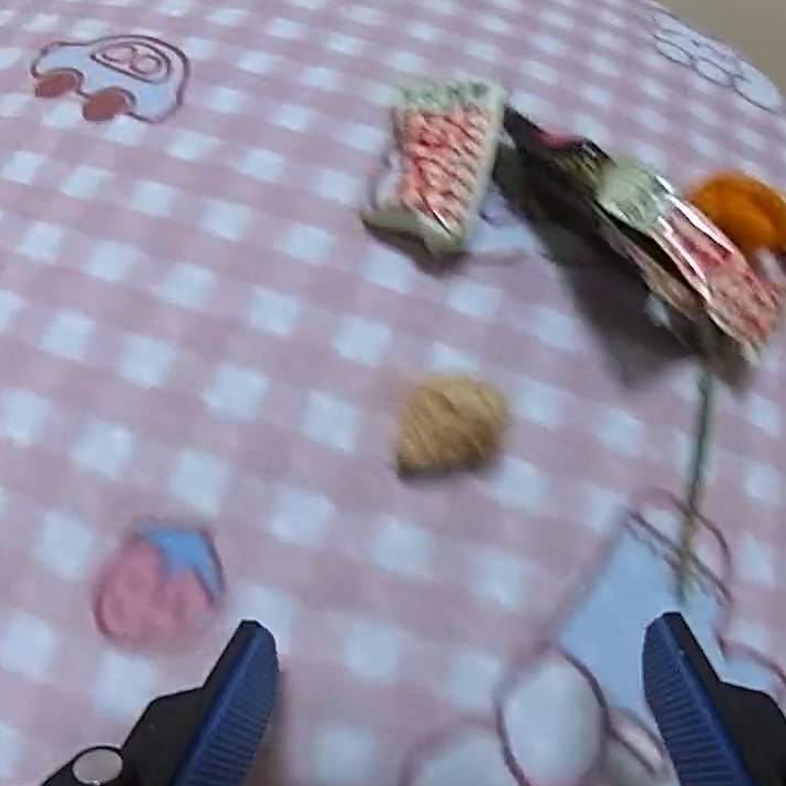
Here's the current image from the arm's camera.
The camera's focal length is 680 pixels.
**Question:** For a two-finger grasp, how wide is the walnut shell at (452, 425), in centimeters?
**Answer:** I'd estimate 2.5 centimeters.

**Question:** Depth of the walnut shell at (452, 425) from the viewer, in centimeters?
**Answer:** 15.3 centimeters.

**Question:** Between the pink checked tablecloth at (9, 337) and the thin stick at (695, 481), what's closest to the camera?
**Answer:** The pink checked tablecloth is closest.

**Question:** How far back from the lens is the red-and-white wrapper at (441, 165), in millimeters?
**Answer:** It's about 176 millimeters away.

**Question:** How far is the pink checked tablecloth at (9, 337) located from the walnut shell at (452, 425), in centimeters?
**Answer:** Around 11.5 centimeters, point to point.

